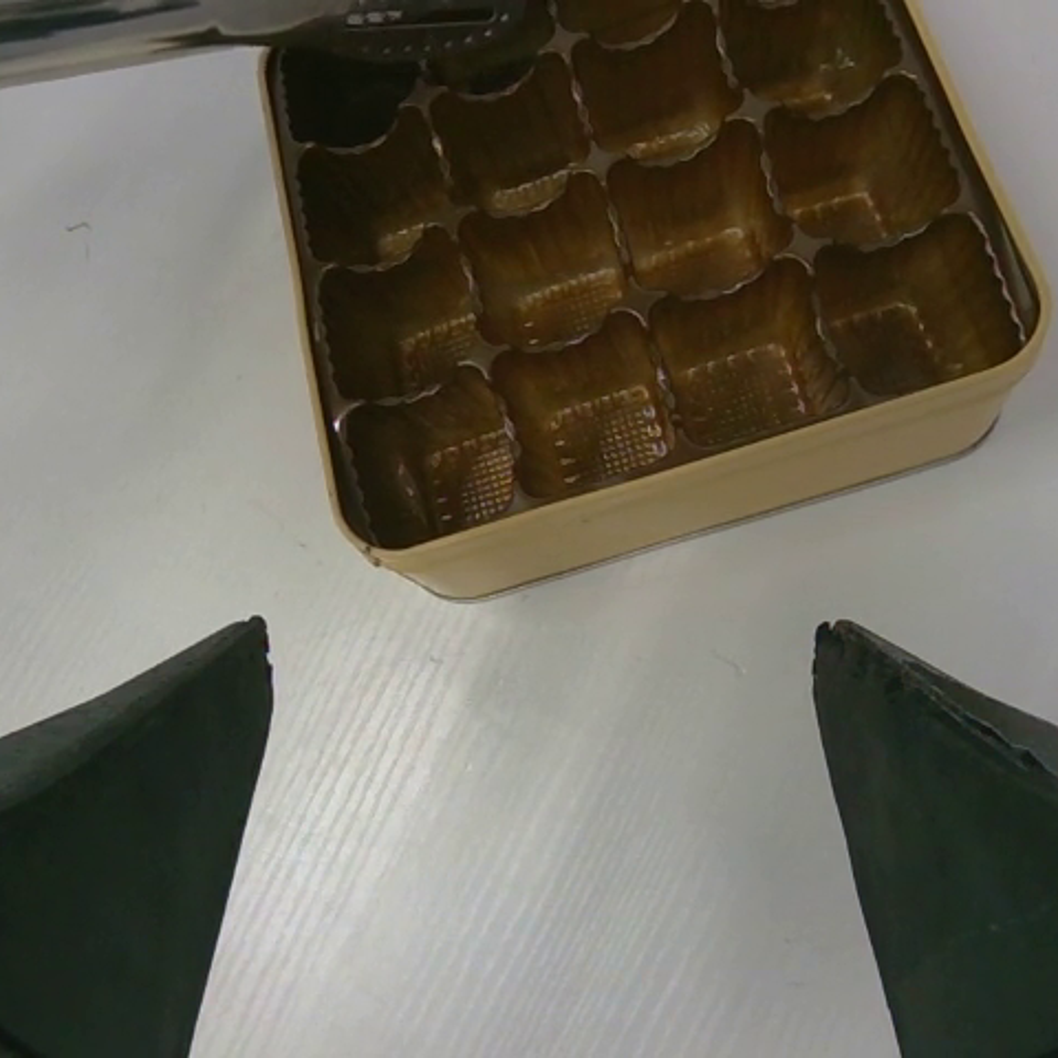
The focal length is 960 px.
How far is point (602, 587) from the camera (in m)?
0.282
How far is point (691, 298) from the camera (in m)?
0.244
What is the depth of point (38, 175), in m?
0.374
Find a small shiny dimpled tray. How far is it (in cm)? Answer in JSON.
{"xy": [673, 298], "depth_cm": 24.1}
